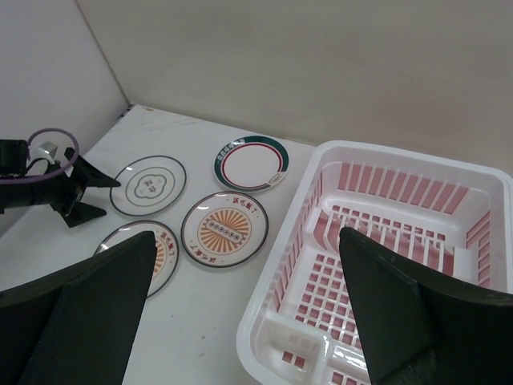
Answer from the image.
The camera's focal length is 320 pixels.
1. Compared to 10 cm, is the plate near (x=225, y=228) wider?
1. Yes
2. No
1
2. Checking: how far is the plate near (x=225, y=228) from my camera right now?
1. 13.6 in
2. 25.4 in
2
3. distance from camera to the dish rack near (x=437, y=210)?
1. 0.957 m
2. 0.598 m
2
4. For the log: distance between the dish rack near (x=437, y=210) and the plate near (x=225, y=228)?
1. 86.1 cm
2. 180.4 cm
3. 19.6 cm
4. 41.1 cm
4
